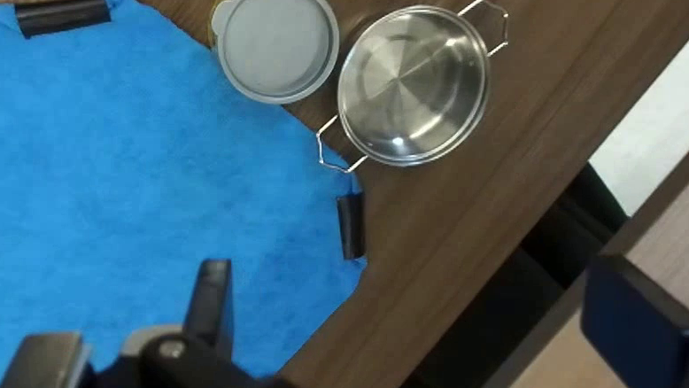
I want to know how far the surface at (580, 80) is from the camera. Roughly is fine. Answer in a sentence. The surface at (580, 80) sits about 46 cm away.
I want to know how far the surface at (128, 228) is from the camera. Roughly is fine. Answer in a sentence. The surface at (128, 228) sits about 41 cm away.
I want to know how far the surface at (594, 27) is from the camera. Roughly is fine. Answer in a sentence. The surface at (594, 27) sits about 45 cm away.
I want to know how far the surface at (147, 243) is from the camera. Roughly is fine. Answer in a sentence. The surface at (147, 243) sits about 42 cm away.
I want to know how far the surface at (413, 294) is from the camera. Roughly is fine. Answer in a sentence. The surface at (413, 294) sits about 49 cm away.
